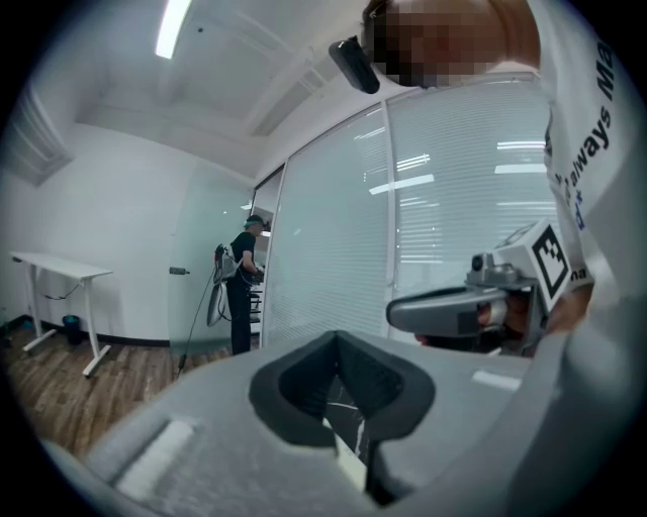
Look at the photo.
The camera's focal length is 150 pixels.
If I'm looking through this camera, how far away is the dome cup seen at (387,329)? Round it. Not found
Is the spot at pixel (288,134) or is the spot at pixel (413,190) the farther one from the camera? The spot at pixel (288,134)
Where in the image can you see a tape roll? Can't see any tape roll
depth of the spot at pixel (448,157)
Round it. ~0.5 meters
